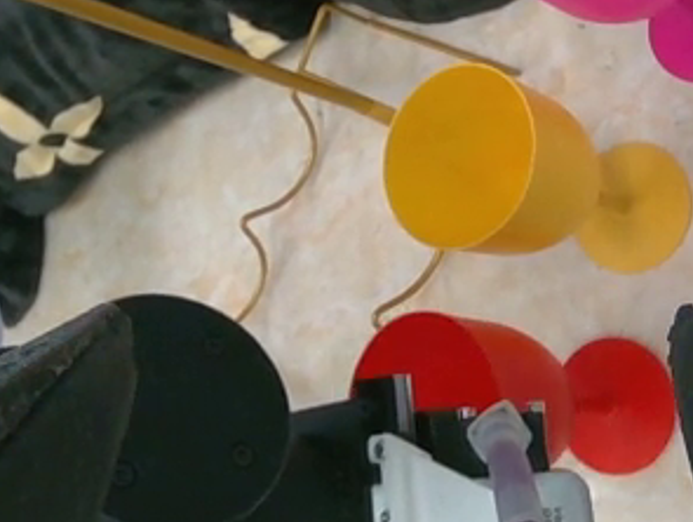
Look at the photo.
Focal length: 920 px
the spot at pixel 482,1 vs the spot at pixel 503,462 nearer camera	the spot at pixel 503,462
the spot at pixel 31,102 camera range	77cm
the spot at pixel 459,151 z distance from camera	42cm
